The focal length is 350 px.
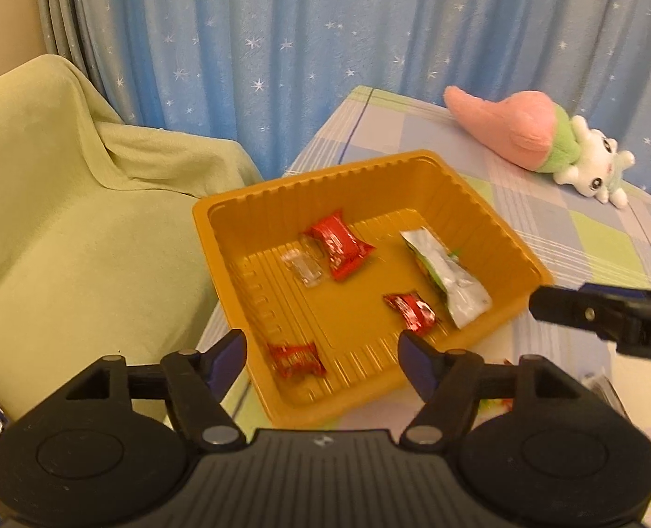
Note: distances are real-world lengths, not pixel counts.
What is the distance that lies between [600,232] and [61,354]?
1.043 metres

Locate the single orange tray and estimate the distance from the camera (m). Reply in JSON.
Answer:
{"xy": [513, 254], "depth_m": 0.301}

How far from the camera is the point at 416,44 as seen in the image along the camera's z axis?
1.987 feet

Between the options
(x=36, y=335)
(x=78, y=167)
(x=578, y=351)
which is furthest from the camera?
(x=78, y=167)

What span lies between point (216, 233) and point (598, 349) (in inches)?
16.78

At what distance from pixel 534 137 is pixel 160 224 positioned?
0.843 m

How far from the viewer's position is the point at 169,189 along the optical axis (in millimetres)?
905

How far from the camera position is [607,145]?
1.393 feet

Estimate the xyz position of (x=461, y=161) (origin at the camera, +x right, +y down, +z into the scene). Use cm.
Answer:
(21.3, -15.9, 49.8)

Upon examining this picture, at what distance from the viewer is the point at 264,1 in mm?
587

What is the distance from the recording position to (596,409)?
5.7 centimetres

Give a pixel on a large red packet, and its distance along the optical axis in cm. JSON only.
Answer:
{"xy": [340, 244], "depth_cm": 32.3}

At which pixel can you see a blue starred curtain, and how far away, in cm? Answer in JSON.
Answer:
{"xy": [332, 50], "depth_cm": 67.1}

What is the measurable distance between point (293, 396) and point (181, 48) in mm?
918

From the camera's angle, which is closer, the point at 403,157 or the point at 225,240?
the point at 225,240

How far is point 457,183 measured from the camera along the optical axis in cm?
34.5

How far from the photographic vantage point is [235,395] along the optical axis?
0.825 ft

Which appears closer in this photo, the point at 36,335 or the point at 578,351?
the point at 578,351

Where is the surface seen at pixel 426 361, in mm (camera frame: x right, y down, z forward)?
(33, 32, 107)

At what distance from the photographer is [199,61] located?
787mm

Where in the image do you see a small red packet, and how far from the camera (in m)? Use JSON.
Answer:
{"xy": [409, 311], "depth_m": 0.298}
